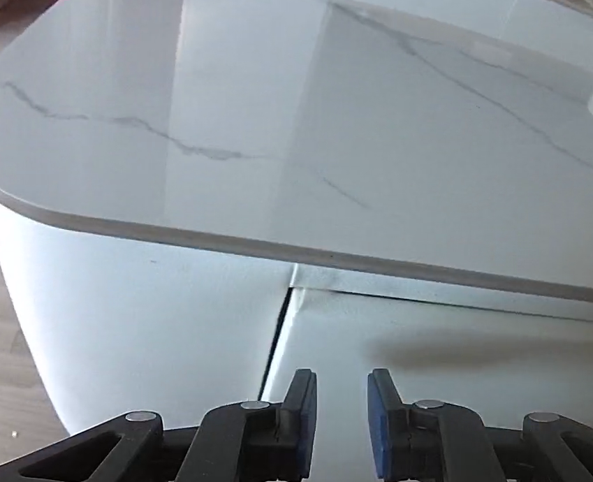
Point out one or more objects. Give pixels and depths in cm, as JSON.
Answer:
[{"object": "grey marble tabletop", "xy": [339, 88], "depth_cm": 20.6}]

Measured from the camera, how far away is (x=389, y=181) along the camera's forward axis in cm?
16.6

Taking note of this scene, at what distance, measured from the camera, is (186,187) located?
14.2 cm

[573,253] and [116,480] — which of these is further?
[573,253]

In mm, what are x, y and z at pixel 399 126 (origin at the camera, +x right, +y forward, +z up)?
(39, 195, 44)

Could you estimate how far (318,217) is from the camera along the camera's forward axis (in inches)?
5.75

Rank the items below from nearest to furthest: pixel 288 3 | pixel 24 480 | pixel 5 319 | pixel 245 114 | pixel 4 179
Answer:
1. pixel 24 480
2. pixel 4 179
3. pixel 245 114
4. pixel 288 3
5. pixel 5 319

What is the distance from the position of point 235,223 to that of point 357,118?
0.258 ft

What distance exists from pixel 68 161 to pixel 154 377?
0.10m

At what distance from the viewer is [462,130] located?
0.21m

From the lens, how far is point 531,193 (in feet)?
0.60

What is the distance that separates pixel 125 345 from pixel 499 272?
13.5cm

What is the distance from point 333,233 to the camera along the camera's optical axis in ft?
0.47

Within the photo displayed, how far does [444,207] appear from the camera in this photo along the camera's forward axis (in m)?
0.16

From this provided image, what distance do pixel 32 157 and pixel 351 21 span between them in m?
0.20

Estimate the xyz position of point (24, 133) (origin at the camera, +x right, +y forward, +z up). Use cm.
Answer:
(-8.5, 14.4, 3.4)

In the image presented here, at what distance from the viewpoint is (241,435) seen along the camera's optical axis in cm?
8.6

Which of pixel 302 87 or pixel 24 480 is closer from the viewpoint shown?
pixel 24 480
